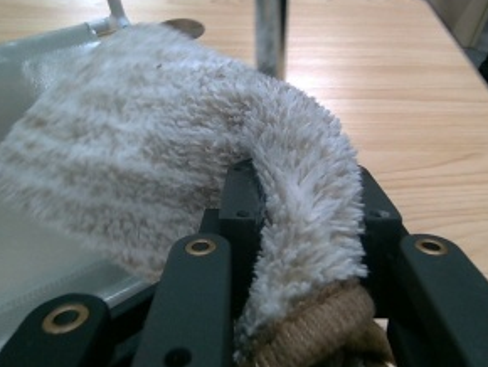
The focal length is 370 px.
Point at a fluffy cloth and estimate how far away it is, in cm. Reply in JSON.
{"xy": [155, 110], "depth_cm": 12.4}
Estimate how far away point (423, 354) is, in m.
0.062
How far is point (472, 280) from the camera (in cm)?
6.2
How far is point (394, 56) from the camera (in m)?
0.306
